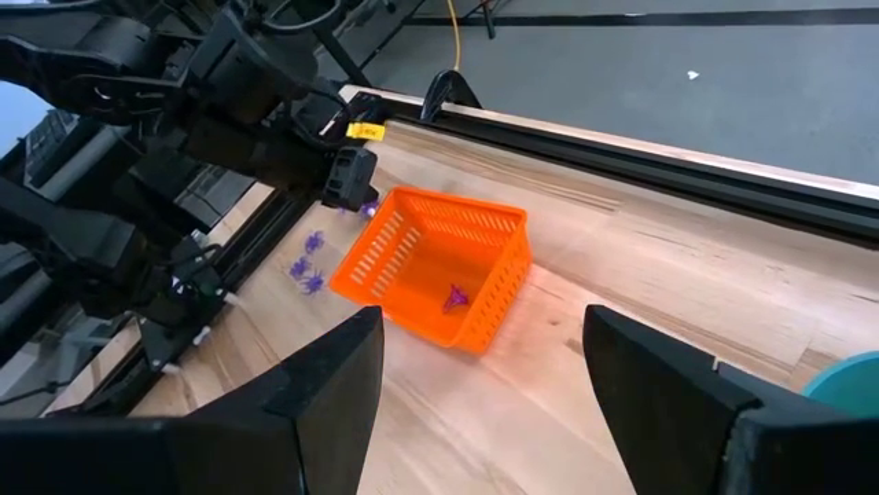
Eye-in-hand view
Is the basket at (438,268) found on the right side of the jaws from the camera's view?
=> no
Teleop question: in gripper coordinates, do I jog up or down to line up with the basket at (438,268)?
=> It's down.
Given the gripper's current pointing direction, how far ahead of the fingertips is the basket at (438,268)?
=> That'd be 280mm.
